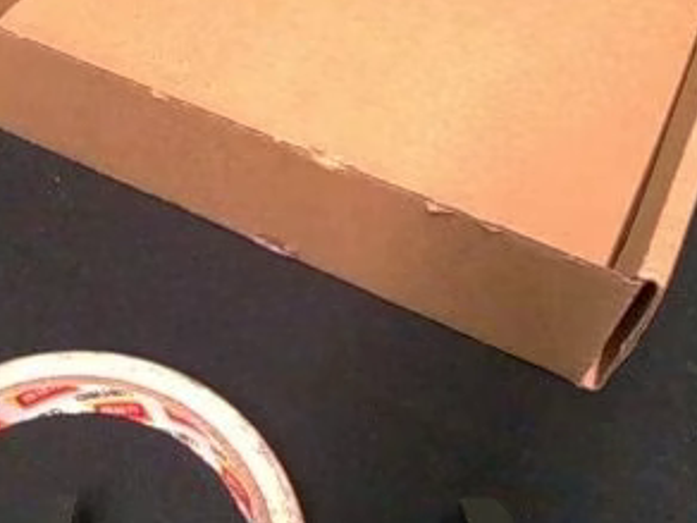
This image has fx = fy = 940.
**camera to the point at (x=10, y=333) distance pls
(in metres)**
Maybe 0.208 m.

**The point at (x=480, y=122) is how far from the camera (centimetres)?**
Somewhere near 26.4 cm.

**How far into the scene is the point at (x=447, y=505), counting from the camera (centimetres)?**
19.6 cm, roughly.

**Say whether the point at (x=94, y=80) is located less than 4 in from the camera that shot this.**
No

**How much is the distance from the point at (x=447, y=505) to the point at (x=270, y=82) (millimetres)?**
Estimated: 129 mm.

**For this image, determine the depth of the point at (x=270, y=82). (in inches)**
That's 10.4 in.

